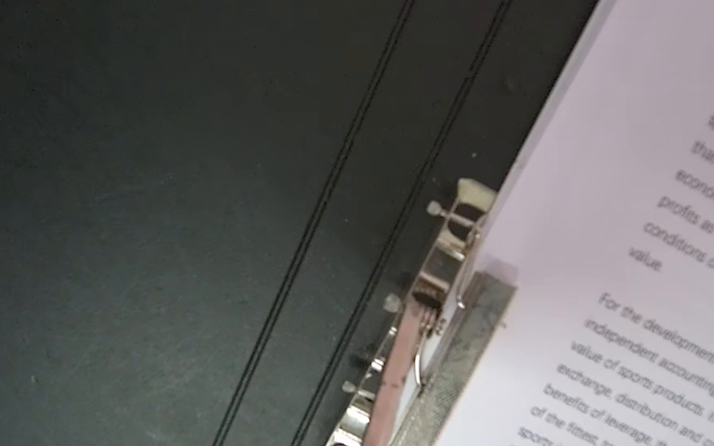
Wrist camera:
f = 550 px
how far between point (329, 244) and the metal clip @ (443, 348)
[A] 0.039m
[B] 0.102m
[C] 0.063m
A
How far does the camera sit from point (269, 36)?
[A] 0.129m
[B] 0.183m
A
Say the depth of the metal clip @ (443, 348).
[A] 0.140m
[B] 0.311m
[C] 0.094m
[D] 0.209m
A
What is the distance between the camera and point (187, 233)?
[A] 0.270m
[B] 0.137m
B
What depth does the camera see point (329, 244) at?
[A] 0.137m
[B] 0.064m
A
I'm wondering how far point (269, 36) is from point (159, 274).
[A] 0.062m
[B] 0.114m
A
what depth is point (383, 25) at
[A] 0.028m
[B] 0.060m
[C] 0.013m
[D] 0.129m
D
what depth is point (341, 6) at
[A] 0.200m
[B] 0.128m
B
